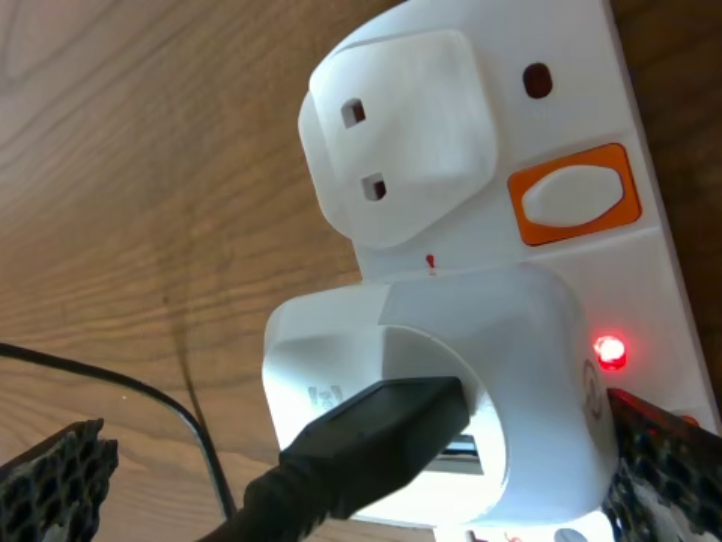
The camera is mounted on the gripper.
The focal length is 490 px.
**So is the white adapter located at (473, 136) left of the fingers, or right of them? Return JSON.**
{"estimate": "right"}

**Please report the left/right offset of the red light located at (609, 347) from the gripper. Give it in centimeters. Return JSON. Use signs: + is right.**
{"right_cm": 5.5}

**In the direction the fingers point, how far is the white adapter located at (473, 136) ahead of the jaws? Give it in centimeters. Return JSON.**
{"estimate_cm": 3.0}

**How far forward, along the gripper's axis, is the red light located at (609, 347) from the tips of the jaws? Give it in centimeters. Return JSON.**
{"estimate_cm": 0.9}

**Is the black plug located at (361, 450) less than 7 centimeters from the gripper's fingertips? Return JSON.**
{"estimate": true}

